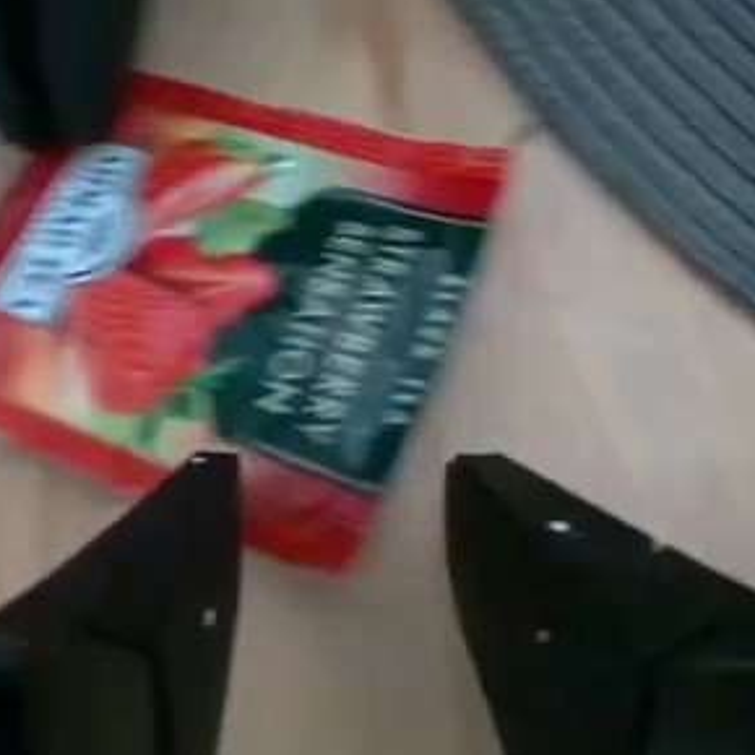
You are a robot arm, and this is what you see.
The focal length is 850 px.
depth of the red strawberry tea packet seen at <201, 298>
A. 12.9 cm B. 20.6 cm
A
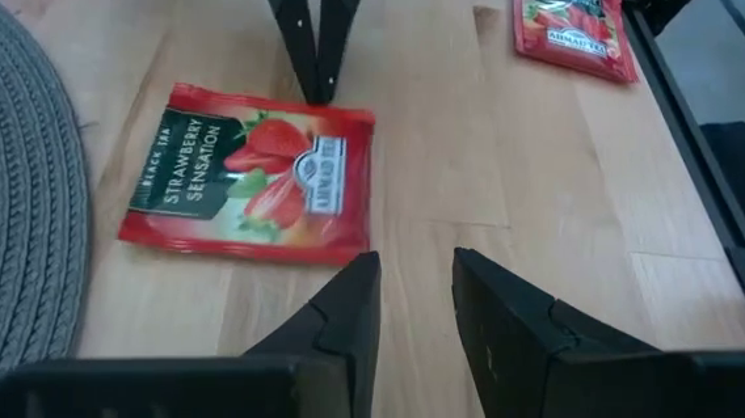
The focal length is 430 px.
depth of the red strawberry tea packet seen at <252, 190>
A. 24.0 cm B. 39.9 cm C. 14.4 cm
C
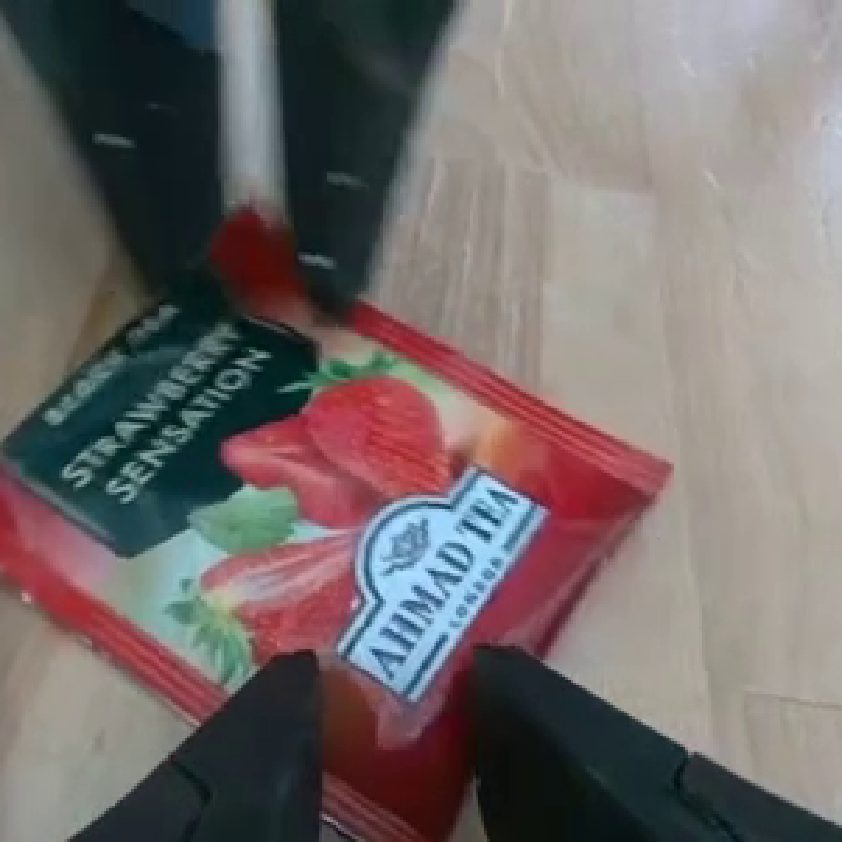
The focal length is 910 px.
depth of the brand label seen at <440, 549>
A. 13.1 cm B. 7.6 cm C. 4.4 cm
A
